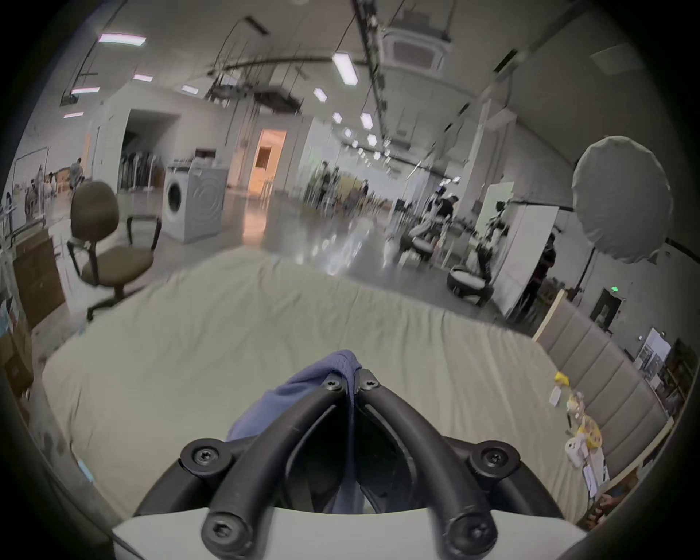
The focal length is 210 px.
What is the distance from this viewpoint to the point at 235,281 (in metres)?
0.719

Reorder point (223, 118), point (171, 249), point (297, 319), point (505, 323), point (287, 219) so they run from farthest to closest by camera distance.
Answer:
point (223, 118) > point (287, 219) > point (505, 323) > point (171, 249) > point (297, 319)

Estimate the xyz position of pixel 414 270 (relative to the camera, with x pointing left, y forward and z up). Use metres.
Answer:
(-1.053, 3.305, 0.173)

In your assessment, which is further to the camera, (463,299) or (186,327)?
(463,299)

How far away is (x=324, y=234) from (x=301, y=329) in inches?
129.43

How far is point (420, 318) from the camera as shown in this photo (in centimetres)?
87.7

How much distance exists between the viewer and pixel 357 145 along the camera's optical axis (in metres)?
6.097

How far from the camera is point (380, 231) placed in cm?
545.9

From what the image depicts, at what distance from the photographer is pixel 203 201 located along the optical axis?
5.806 feet

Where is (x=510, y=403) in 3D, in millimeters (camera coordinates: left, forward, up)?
(-561, 497, -431)

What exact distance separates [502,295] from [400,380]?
312.9 cm

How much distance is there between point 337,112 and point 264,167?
315.6cm

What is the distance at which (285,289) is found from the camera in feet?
2.543

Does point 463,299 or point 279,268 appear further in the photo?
point 463,299

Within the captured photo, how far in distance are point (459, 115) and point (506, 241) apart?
499.6 centimetres

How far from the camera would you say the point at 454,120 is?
5056 millimetres

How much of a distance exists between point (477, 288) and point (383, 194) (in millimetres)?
5362

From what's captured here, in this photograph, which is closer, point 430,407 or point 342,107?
point 430,407

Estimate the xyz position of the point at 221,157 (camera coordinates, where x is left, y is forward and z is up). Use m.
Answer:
(4.278, 5.239, 4.111)

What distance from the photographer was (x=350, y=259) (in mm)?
2944

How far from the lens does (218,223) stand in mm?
2142

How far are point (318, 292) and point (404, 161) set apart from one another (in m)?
7.172

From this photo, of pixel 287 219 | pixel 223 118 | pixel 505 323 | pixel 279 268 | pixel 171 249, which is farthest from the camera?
pixel 223 118
